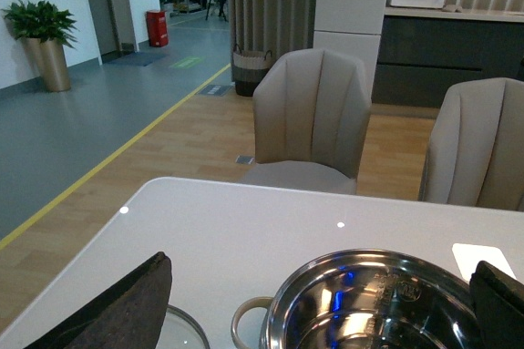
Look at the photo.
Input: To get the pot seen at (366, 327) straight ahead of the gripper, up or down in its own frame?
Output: Down
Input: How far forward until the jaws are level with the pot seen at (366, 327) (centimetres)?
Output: 21.8 cm
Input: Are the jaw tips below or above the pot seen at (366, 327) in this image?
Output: Above
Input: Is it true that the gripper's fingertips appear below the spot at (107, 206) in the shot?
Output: Yes
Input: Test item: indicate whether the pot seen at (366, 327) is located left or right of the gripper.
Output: Right
